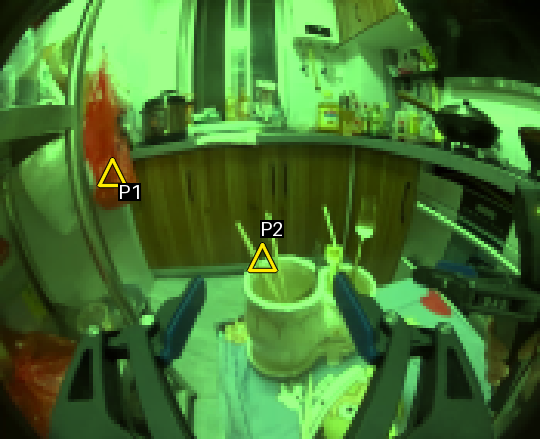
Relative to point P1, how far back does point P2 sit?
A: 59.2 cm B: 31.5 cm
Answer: A
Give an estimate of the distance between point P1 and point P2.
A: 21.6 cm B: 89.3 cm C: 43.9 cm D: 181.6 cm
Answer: B
